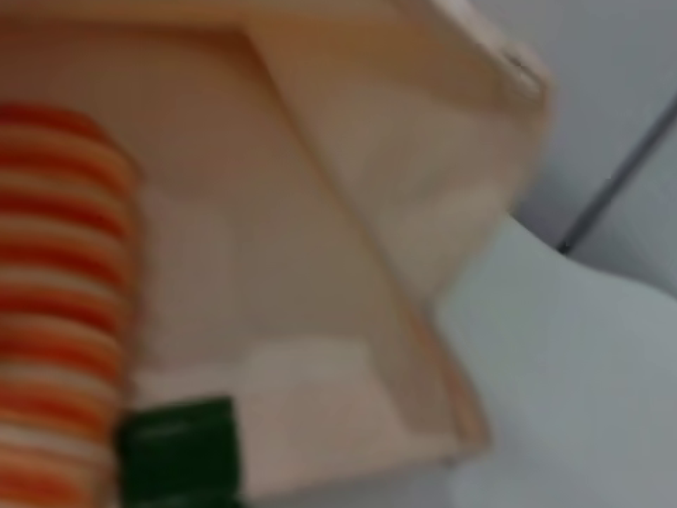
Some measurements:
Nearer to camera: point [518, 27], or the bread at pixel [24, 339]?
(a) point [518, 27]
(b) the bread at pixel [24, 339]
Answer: b
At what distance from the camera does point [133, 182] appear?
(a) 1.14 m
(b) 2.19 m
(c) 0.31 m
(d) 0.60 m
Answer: c
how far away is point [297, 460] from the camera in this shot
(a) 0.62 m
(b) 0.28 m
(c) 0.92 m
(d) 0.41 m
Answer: b
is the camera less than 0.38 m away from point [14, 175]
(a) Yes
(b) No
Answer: a
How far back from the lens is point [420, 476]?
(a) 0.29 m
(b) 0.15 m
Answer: a
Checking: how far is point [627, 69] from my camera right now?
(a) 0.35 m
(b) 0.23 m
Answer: a
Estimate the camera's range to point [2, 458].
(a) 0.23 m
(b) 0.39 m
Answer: a
